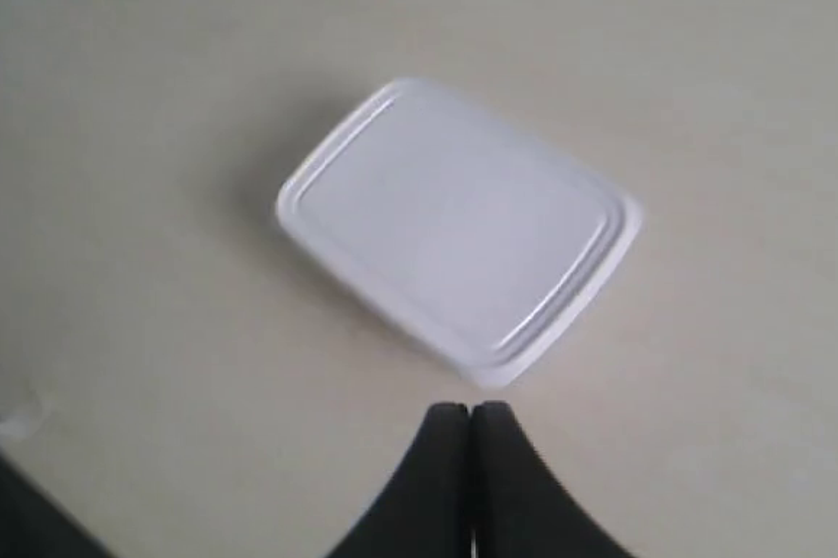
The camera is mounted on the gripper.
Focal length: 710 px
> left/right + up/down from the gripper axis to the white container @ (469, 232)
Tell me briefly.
Move 6 millimetres right and 55 millimetres down.
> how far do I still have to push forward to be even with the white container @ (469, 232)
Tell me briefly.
Looks like 285 millimetres.
